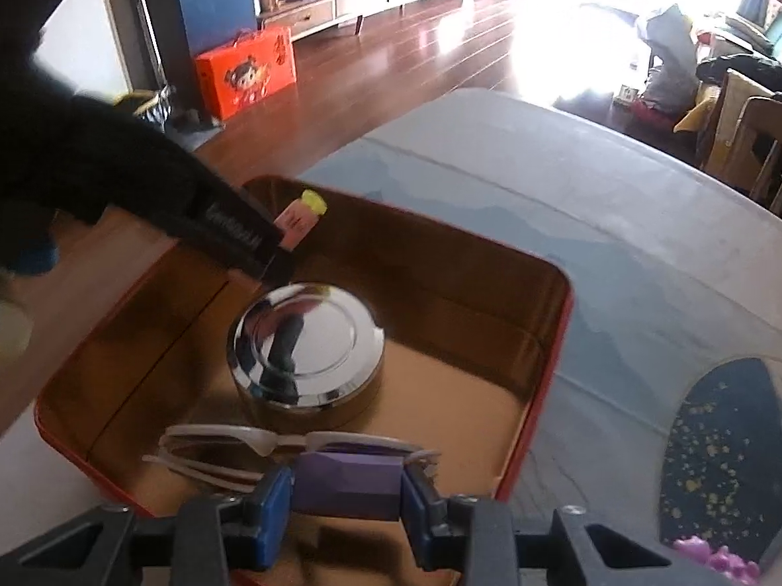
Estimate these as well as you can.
will need to grip the shiny round tin seen at x=306, y=352, how wide is it
=> The width of the shiny round tin seen at x=306, y=352 is 75 mm.
Pick the farther one: the shiny round tin seen at x=306, y=352 or the small purple block seen at x=348, y=485.
=> Depth comparison of the shiny round tin seen at x=306, y=352 and the small purple block seen at x=348, y=485: the farther is the shiny round tin.
